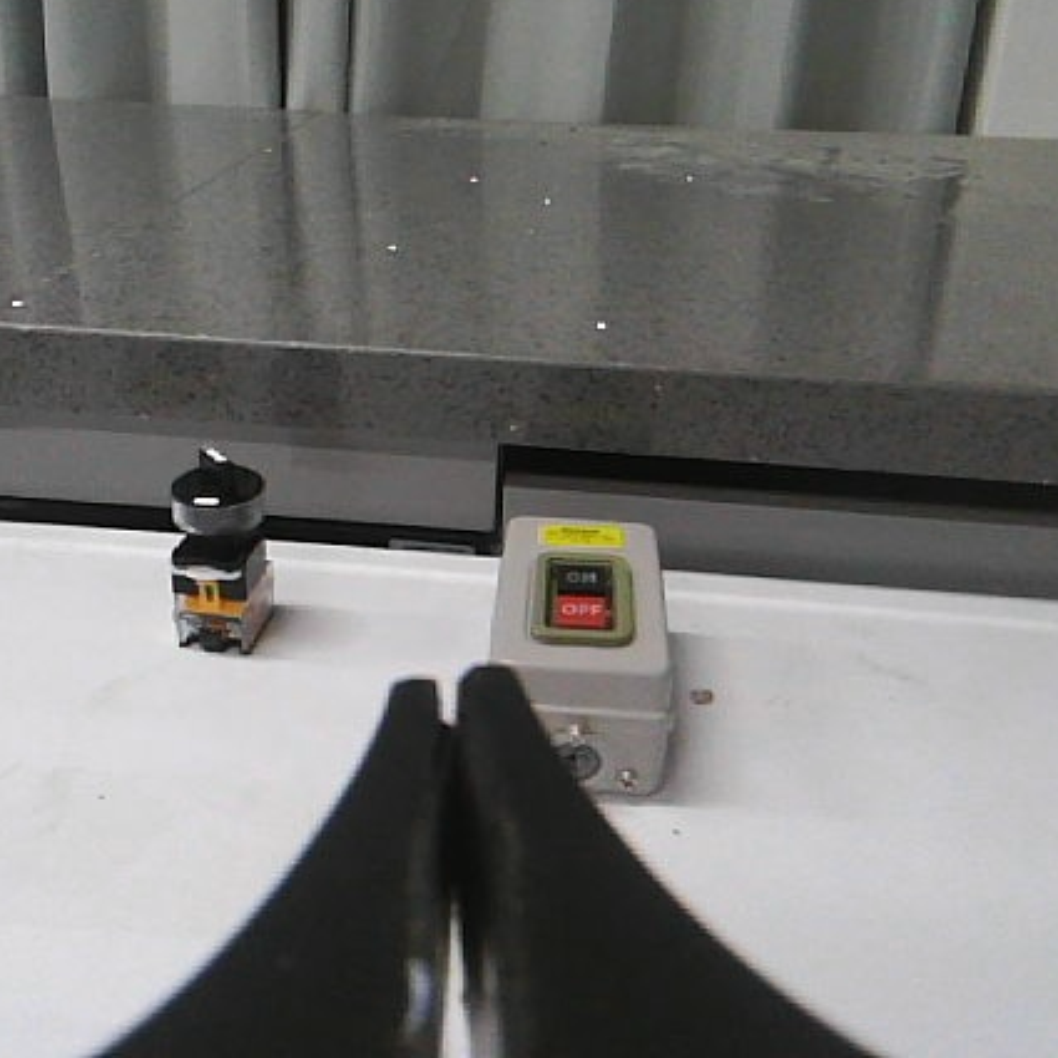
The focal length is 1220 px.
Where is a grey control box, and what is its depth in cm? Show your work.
Pixel: (581, 603)
Endpoints: (491, 657), (668, 657)
Span in the image = 668 - 491 = 177 px
Physical span ~ 5.5 cm
Depth = focal length * physical span / span in the image = 1220 * 5.5 / 177 = 37.9 cm
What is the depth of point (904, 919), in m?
0.350
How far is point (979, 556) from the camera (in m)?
0.511
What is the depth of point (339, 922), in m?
0.073
